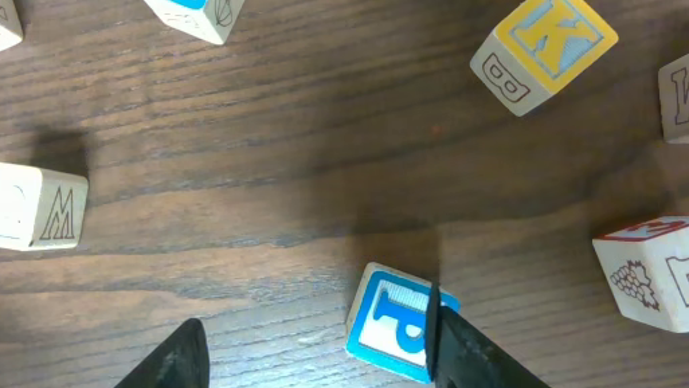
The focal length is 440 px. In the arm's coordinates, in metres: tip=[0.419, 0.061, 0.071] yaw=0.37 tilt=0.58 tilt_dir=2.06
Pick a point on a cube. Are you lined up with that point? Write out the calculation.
Cube: pixel (386, 324)
Spot straight below the gripper: (325, 310)
Error right in the image ≈ 0.022 m
Error up in the image ≈ 0.000 m
Image right, in the arm's axes = (cos(yaw), sin(yaw)) = (cos(0.37), sin(0.37)) = (0.932, 0.362)
Image up, in the arm's axes = (-sin(yaw), cos(yaw)) = (-0.362, 0.932)
Move = error right × image right + error up × image up = 0.022 × (0.932, 0.362) + 0.000 × (-0.362, 0.932) = (0.021, 0.008) m
Goal = tip + move = (0.419, 0.061) + (0.021, 0.008) = (0.440, 0.069) m
Distance to move = √(0.021² + 0.008²) = 0.022 m
Lined up (within 0.02 m)? 0.022 ≥ 0.02, so no
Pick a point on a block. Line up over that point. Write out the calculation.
Block: pixel (552, 36)
Spot straight below the gripper: (325, 310)
Error right in the image ≈ 0.077 m
Error up in the image ≈ 0.093 m
Image right, in the arm's axes = (cos(yaw), sin(yaw)) = (cos(0.37), sin(0.37)) = (0.932, 0.362)
Image up, in the arm's axes = (-sin(yaw), cos(yaw)) = (-0.362, 0.932)
Move = error right × image right + error up × image up = 0.077 × (0.932, 0.362) + 0.093 × (-0.362, 0.932) = (0.038, 0.115) m
Goal = tip + move = (0.419, 0.061) + (0.038, 0.115) = (0.457, 0.176) m
Distance to move = √(0.038² + 0.115²) = 0.121 m
Already lined up (within 0.02 m)? 0.121 ≥ 0.02, so no
